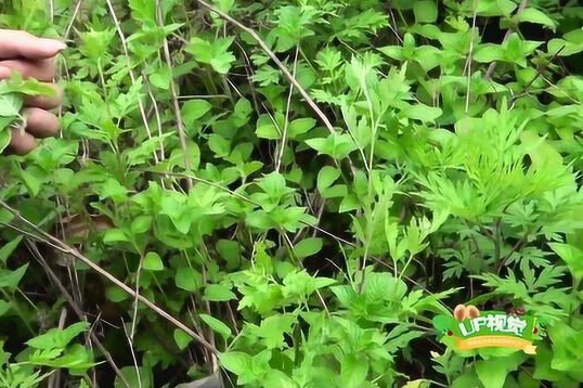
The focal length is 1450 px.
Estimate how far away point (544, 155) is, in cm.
132.0
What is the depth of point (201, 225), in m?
1.36
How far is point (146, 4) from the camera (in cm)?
147.2
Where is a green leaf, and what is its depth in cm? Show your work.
Pixel: (57, 336)
Opposite edges: (30, 346), (88, 326)
Span in the image = sqrt((88 - 30)**2 + (346 - 326)**2) = 61 px
Physical span ~ 5.5 cm
Distance from the camera = focal length * physical span / span in the image = 1450 * 5.5 / 61 = 130.7 cm
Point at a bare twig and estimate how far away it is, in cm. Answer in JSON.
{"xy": [91, 263], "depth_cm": 135.3}
